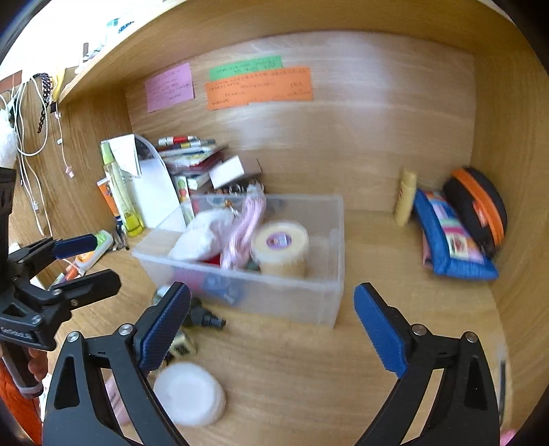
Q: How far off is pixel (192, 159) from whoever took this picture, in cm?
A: 33.6 cm
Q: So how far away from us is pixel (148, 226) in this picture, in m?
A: 0.432 m
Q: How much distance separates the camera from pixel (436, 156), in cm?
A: 28.4 cm
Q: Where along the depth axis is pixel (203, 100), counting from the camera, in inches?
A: 14.3 in
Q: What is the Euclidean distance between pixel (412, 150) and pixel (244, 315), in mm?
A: 381 mm
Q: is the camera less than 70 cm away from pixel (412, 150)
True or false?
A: true
